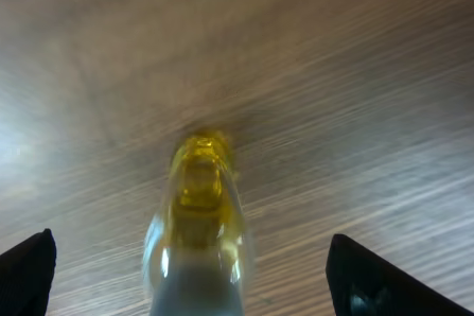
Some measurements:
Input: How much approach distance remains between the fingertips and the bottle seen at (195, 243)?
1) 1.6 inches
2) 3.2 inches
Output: 2) 3.2 inches
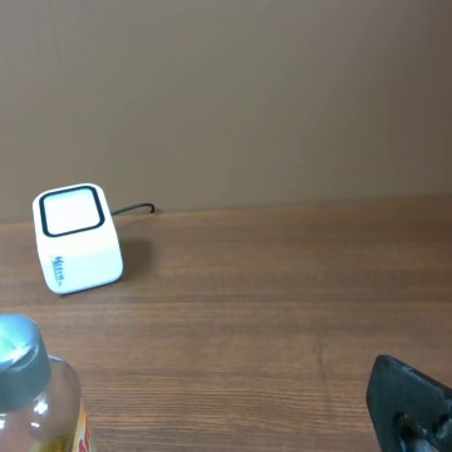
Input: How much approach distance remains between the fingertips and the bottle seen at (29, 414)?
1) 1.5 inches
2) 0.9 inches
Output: 1) 1.5 inches
